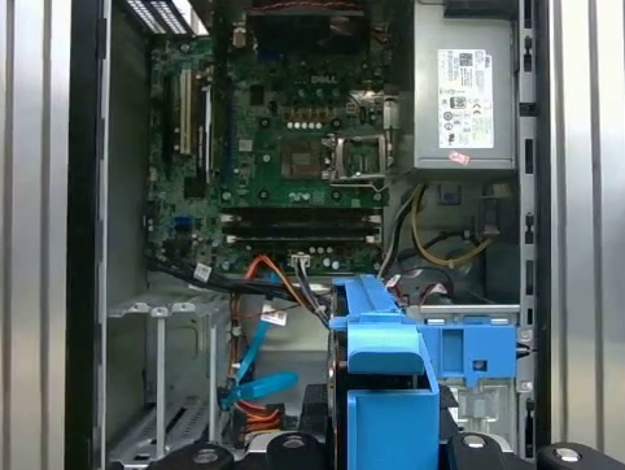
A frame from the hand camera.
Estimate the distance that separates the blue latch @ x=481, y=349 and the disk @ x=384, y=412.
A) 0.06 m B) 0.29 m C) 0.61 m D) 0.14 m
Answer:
B)
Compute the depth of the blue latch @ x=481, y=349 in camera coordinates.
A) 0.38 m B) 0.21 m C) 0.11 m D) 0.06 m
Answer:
A)
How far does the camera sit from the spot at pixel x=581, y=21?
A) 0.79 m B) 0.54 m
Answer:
B)
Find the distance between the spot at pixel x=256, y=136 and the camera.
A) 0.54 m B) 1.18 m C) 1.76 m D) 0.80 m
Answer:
A)
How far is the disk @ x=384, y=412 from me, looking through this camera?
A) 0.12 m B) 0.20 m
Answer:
A)
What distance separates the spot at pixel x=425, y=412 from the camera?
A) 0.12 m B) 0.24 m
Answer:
A)
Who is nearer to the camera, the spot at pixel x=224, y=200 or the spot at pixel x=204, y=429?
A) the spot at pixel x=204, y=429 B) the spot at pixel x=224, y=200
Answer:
A)
